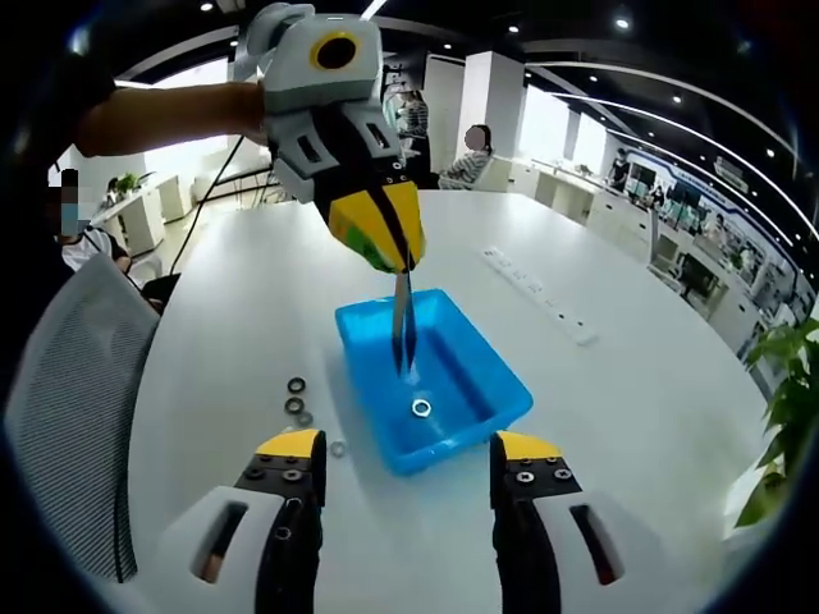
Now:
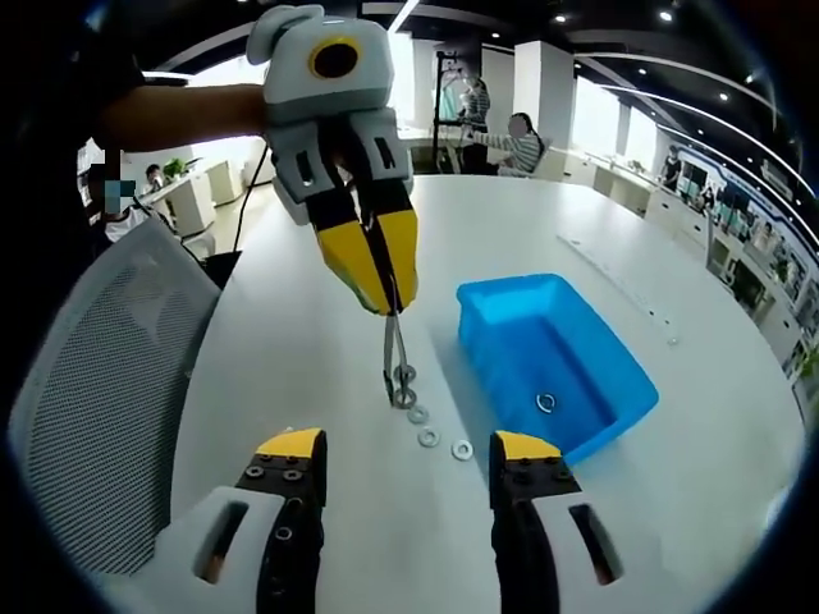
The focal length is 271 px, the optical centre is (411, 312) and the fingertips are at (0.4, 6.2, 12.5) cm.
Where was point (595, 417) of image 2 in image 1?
[473, 420]
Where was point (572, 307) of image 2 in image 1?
[453, 319]
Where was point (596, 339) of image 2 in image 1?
[474, 347]
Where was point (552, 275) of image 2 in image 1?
[435, 291]
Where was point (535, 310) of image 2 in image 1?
[420, 323]
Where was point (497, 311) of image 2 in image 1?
[375, 329]
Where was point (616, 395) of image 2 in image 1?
[494, 399]
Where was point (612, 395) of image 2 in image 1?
[491, 399]
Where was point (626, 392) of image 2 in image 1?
[502, 396]
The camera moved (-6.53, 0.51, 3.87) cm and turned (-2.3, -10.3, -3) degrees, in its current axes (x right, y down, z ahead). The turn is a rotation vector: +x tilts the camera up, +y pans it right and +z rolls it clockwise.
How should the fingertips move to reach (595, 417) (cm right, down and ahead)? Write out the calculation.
Match in image 1: (473, 420)
Lens distortion: too large to triangulate
Depth ~ 18.1 cm
Right of the camera ~ 15.9 cm
Down from the camera ~ 9.0 cm
Offset = (right, down, depth) - fingertips = (15.9, 9.0, 18.1) - (0.4, 6.2, 12.5) = (15.5, 2.8, 5.6) cm
Would closing now pinch that exact spot? no
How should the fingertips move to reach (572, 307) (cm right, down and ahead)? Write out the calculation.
Match in image 1: (453, 319)
Lens distortion: too large to triangulate
Depth ~ 23.3 cm
Right of the camera ~ 15.9 cm
Down from the camera ~ -0.5 cm
Offset = (right, down, depth) - fingertips = (15.9, -0.5, 23.3) - (0.4, 6.2, 12.5) = (15.5, -6.7, 10.8) cm
Would closing now pinch that exact spot? no
